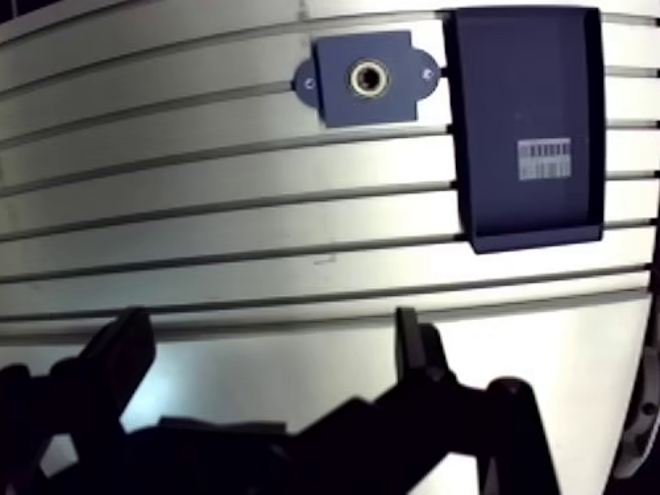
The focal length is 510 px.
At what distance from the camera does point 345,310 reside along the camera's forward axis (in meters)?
0.49

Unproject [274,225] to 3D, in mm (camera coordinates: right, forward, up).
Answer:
(-50, 457, 20)

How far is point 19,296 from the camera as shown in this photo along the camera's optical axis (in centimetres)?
50.6

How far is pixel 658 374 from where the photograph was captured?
47.5 cm

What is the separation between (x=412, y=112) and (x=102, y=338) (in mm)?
311

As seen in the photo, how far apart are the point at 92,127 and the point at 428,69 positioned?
1.011 feet

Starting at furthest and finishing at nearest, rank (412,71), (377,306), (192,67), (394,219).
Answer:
(377,306)
(394,219)
(192,67)
(412,71)

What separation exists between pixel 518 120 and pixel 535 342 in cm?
22.7

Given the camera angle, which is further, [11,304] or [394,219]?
[11,304]

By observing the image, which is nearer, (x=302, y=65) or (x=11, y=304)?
(x=302, y=65)

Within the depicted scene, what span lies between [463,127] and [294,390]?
1.022 feet

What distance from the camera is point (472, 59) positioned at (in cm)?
38.6

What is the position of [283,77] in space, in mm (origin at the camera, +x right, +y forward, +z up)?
(-40, 407, 143)

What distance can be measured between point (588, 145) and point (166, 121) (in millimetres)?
377

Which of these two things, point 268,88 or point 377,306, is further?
point 377,306

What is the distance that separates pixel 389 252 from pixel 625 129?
0.25 metres

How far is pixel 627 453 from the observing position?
530mm

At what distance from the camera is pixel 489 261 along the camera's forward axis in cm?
45.8

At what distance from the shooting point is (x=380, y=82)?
0.38 m

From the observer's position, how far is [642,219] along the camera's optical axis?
17.17 inches

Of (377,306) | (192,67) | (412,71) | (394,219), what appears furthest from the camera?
(377,306)

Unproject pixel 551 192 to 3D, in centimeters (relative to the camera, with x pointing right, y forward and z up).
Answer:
(19.8, 42.2, 5.0)

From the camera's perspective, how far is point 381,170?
433 millimetres
